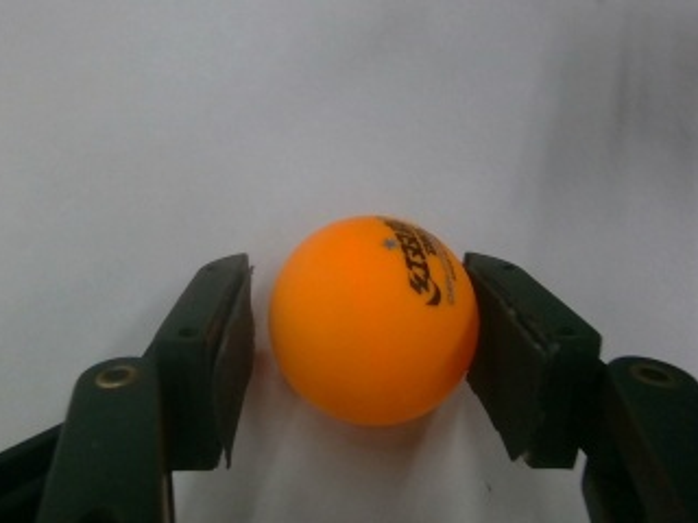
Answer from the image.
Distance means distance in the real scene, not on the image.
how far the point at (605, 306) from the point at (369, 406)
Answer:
9 cm.
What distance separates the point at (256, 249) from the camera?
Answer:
12 cm.
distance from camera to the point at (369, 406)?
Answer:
7 cm.
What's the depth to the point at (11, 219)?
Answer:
12 cm.
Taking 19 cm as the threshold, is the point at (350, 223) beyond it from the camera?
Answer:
Nope.
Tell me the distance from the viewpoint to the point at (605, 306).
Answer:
13 cm.
